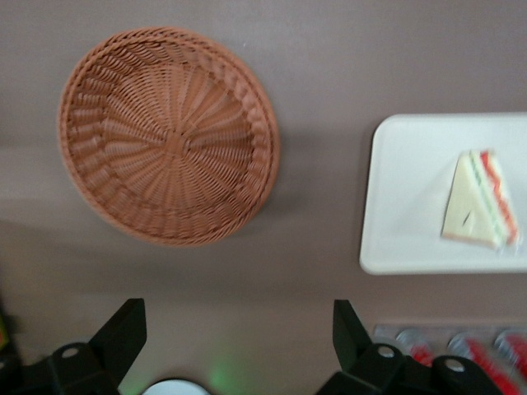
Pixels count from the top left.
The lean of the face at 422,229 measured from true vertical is 90°.
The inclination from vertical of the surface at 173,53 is 30°.
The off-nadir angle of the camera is 21°.
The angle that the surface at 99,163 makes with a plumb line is 38°.
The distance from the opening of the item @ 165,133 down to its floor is 4.7 cm.
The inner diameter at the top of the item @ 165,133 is 27.3 cm.
